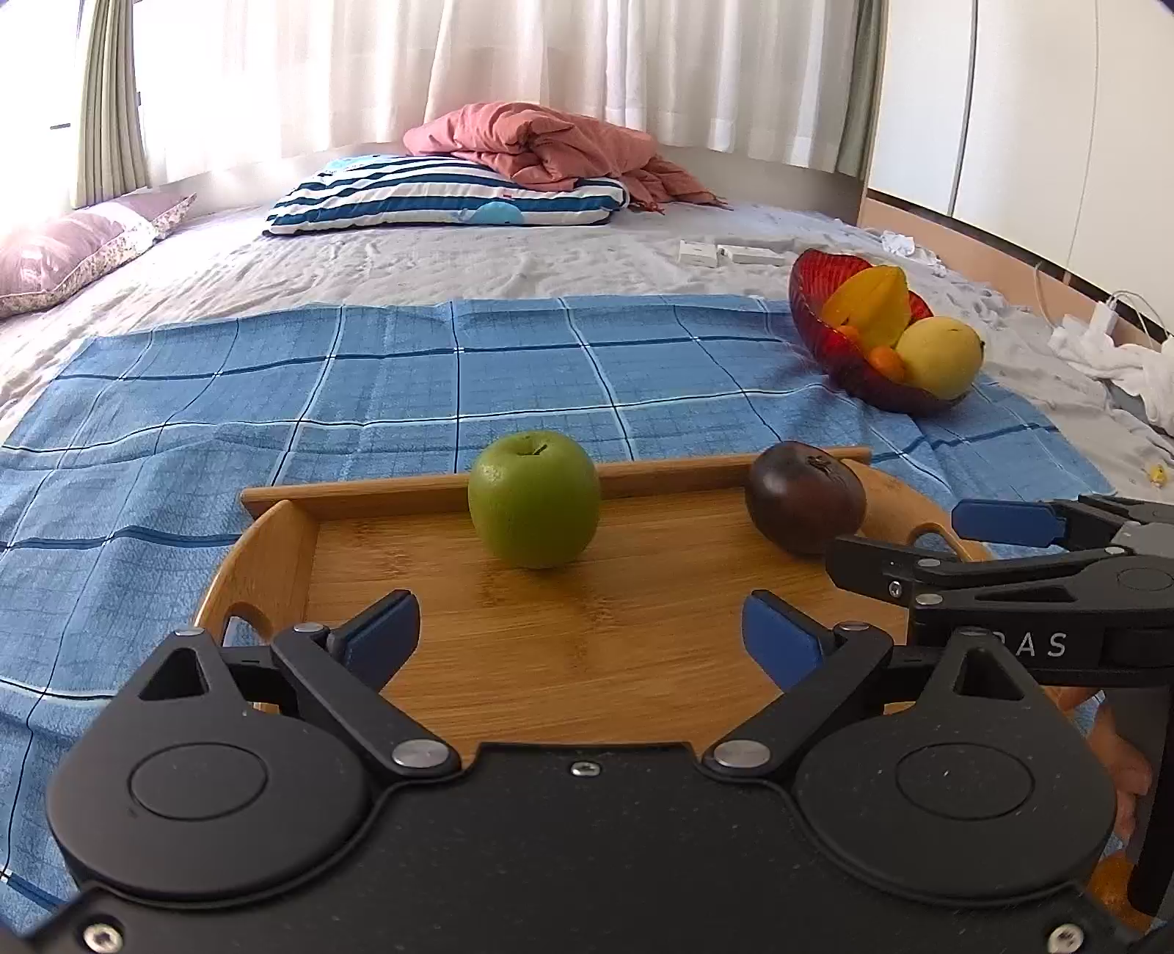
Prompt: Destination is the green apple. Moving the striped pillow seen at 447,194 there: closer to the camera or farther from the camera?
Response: closer

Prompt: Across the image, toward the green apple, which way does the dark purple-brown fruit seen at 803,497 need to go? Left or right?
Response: left

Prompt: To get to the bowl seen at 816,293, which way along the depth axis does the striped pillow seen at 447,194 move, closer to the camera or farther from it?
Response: closer

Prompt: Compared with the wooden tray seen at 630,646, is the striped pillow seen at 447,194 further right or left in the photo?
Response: left

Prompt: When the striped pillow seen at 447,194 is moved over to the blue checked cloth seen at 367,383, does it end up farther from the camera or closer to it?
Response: closer

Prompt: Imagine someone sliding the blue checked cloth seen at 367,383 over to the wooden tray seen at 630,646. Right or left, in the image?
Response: right

